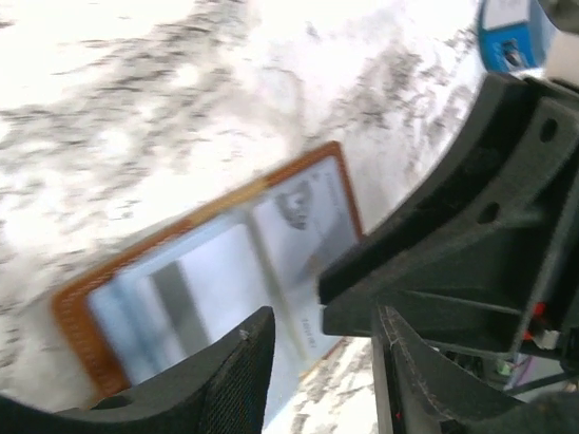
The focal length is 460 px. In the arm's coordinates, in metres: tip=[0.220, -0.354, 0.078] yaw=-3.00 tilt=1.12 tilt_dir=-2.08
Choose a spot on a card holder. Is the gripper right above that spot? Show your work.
Card holder: pixel (96, 312)
Going straight down, the gripper lands at: (225, 300)
Gap right in the image ≈ -0.047 m
Gap up in the image ≈ 0.002 m
Image right, in the arm's axes = (cos(yaw), sin(yaw)) = (cos(-3.00), sin(-3.00)) = (-0.990, -0.141)
Image up, in the arm's axes = (-sin(yaw), cos(yaw)) = (0.141, -0.990)
Move = gap right × image right + gap up × image up = -0.047 × (-0.990, -0.141) + 0.002 × (0.141, -0.990) = (0.047, 0.005) m
Target = tip + move = (0.220, -0.354) + (0.047, 0.005) = (0.267, -0.349) m
Length of the move = √(0.047² + 0.005²) = 0.047 m
Lined up (within 0.02 m)? 0.047 ≥ 0.02, so no
